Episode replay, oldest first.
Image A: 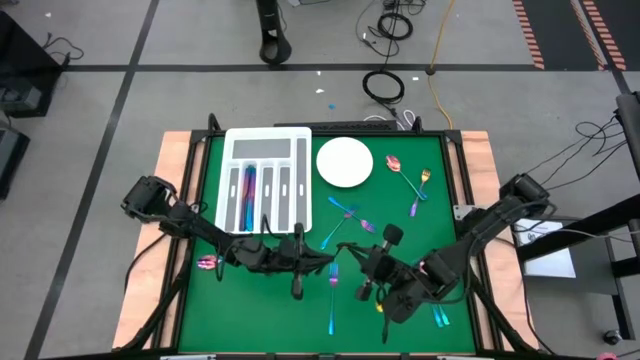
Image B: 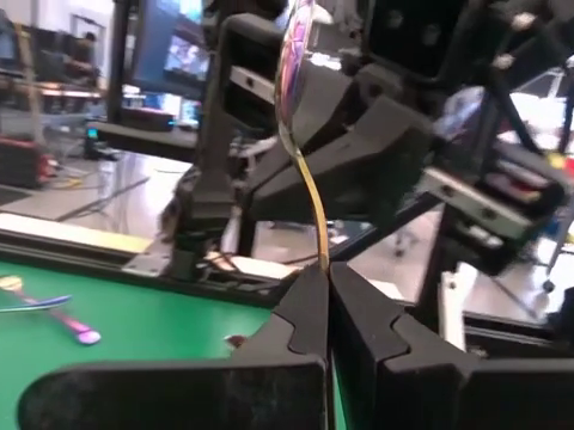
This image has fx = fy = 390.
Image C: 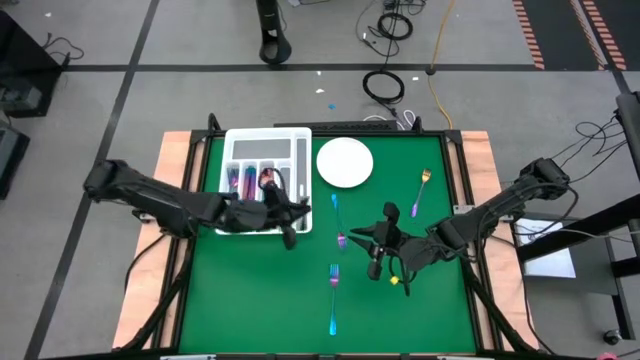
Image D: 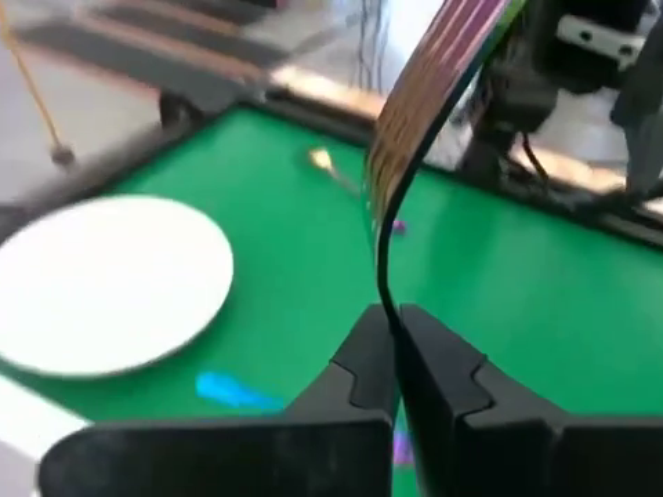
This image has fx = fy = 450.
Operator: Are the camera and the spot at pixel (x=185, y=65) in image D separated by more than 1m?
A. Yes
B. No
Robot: A
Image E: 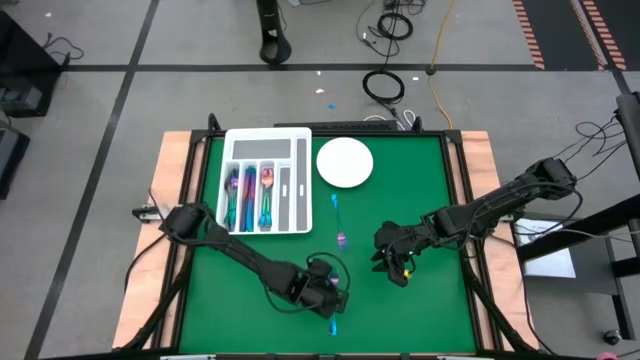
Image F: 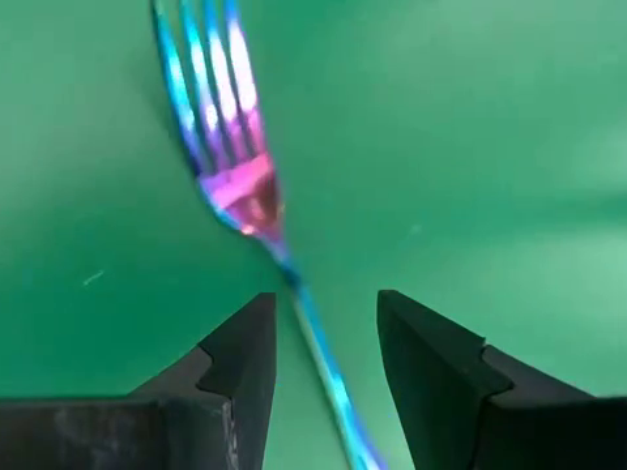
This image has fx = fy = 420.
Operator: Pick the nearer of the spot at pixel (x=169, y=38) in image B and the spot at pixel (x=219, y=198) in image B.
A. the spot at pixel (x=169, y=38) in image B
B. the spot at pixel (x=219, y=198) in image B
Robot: B
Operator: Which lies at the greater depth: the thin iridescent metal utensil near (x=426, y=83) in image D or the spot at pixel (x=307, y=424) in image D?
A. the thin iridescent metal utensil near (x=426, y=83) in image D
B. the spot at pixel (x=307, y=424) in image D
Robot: A
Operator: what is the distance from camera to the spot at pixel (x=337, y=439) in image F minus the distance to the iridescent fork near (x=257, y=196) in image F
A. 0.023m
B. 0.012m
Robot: A
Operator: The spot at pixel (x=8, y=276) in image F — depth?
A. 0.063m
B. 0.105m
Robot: B
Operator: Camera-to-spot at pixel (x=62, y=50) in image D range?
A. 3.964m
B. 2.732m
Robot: B
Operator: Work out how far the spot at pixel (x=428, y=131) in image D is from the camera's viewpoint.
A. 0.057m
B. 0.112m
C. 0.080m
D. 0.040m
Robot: C
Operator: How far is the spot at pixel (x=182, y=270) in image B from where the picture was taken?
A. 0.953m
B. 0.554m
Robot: B
